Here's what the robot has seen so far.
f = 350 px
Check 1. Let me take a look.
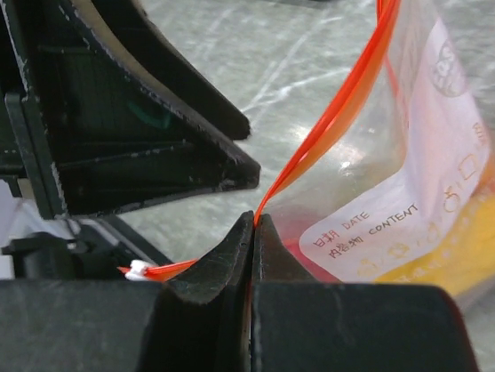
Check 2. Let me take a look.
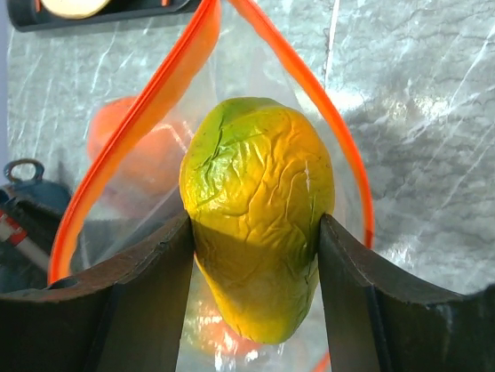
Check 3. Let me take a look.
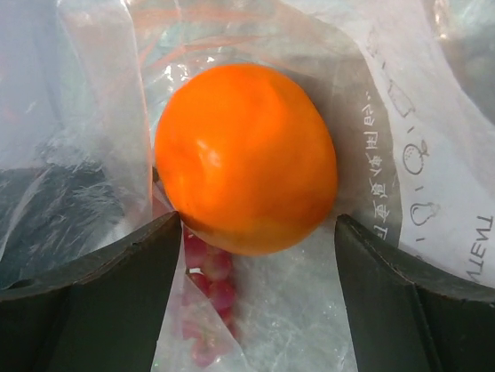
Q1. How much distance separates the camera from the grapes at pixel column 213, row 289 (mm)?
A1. 225

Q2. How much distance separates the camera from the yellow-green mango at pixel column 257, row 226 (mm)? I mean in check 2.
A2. 124

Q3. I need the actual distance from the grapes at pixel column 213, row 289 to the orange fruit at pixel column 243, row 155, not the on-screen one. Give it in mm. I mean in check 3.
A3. 131

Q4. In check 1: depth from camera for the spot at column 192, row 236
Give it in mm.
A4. 464

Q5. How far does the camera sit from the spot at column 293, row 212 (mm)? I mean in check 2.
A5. 125

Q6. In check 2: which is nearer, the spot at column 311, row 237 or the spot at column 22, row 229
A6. spot at column 311, row 237

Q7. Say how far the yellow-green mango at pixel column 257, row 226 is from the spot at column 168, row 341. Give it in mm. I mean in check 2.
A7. 46

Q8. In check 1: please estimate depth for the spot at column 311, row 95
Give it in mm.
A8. 404

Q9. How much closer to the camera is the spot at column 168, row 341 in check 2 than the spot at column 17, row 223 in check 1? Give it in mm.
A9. 570

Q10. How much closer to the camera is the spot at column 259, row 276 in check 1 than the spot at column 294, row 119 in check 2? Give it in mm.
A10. 43

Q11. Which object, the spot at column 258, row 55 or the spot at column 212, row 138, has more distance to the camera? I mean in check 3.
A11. spot at column 258, row 55

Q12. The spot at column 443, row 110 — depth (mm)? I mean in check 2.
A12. 186

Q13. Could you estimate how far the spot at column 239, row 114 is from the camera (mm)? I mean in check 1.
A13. 196

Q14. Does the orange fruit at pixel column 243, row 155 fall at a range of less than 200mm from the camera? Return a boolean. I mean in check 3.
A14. True

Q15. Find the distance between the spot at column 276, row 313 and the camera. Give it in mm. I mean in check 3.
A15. 199

